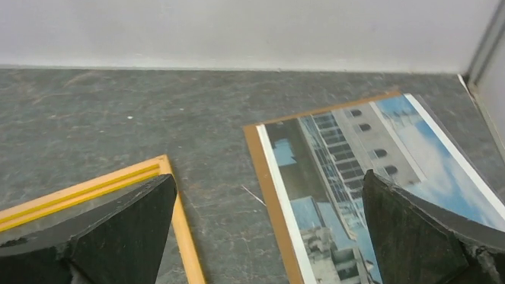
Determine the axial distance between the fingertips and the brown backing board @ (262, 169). About 0.213 m.
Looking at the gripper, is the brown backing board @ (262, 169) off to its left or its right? Left.
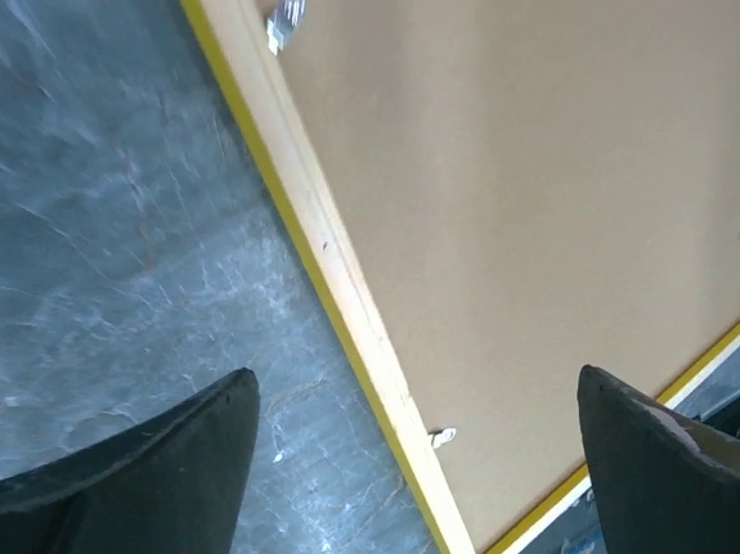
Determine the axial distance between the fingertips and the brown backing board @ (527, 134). About 0.156 m.
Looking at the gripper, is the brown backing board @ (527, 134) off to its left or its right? Right.
